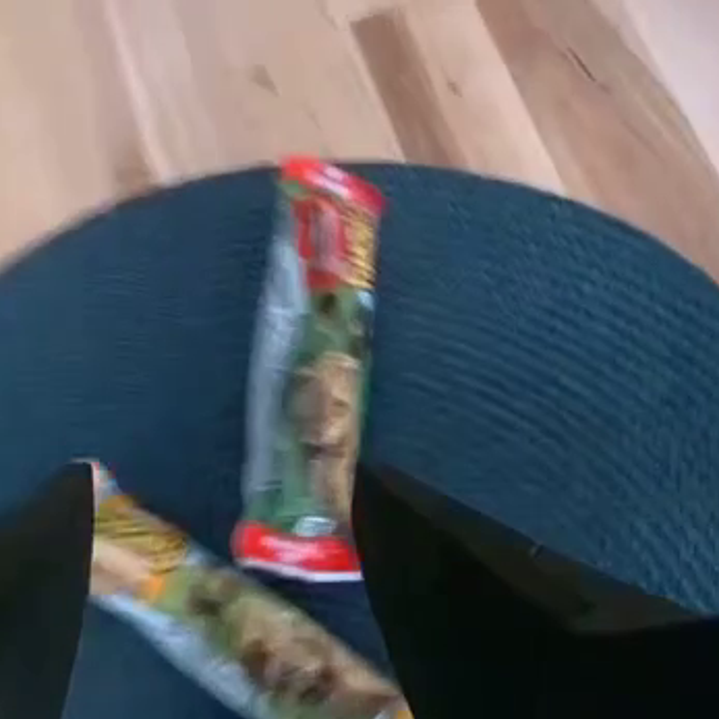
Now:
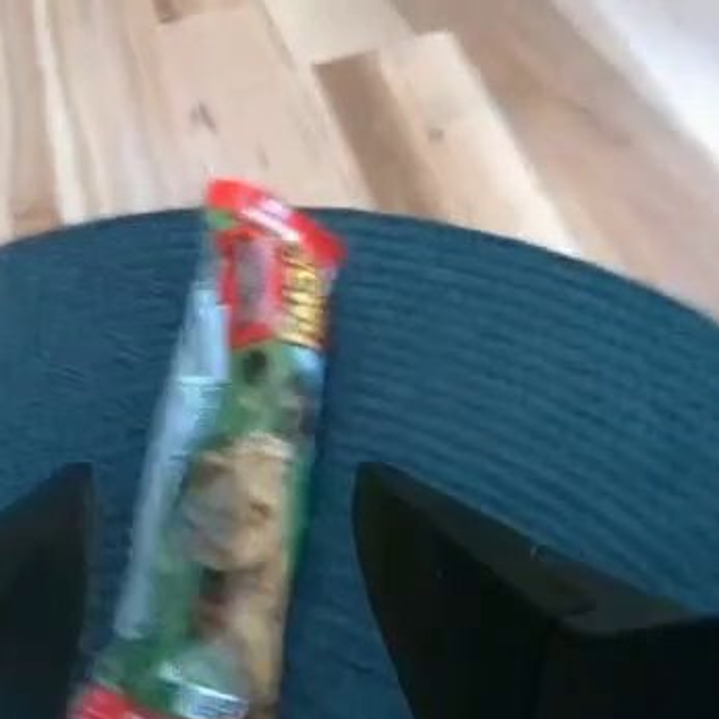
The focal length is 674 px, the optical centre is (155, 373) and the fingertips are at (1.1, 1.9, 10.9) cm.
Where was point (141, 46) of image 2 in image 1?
[201, 12]
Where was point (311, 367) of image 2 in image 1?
[369, 304]
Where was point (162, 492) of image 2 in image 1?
[269, 395]
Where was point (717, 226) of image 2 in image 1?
[675, 163]
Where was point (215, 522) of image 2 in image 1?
[309, 414]
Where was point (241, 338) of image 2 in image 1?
[316, 283]
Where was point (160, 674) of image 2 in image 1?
[283, 511]
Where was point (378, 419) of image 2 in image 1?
[414, 329]
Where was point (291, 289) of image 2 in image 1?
[351, 243]
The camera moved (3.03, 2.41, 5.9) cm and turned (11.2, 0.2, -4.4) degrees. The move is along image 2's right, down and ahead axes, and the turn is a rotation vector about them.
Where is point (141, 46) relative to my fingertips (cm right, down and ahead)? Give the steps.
In image 1: (201, 12)
Lens distortion: small
Corrected for the turn = (201, 12) rotated by (-11.2, -0.2, 4.4) degrees = (216, 171)
Parallax in y = 171 - 46 = 125 px
Pixels from centre = 171 - 373 = -202 px
Depth = (focal length * move down - pixels from centre * move ahead) / parallax = (674 * 2.41 - (-202) * 5.9) / 125 = (1624.34 - (-1191.8)) / 125 = 2816.14 / 125 = 22.5 cm
Right of the camera = (x - centre x) * depth / focal length = (141 - 155) * 22.5 / 674 = -0.5 cm
Down from the camera = (y - centre y) * depth / focal length = (46 - 373) * 22.5 / 674 = -10.9 cm
Offset = (right, down, depth) - fingertips = (-0.5, -10.9, 22.5) - (1.1, 1.9, 10.9) = (-1.6, -12.8, 11.6) cm
Would the fingertips close on that exact spot? no
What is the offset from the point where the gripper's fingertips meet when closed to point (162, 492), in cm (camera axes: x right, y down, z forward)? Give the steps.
In image 1: (269, 395)
Lens distortion: small
Corrected for the turn = (269, 395) rotated by (-11.2, -0.2, 4.4) degrees = (262, 538)
Parallax in x = 262 - 162 = 100 px
Pixels from centre = 262 - 155 = 107 px
Depth = (focal length * move right - pixels from centre * move ahead) / parallax = (674 * 3.03 - 107 * 5.9) / 100 = (2042.22 - 631.3) / 100 = 1410.92 / 100 = 14.1 cm
Right of the camera = (x - centre x) * depth / focal length = (162 - 155) * 14.1 / 674 = 0.1 cm
Down from the camera = (y - centre y) * depth / focal length = (492 - 373) * 14.1 / 674 = 2.5 cm
Offset = (right, down, depth) - fingertips = (0.1, 2.5, 14.1) - (1.1, 1.9, 10.9) = (-1.0, 0.6, 3.2) cm
Would the fingertips close on that exact spot? no
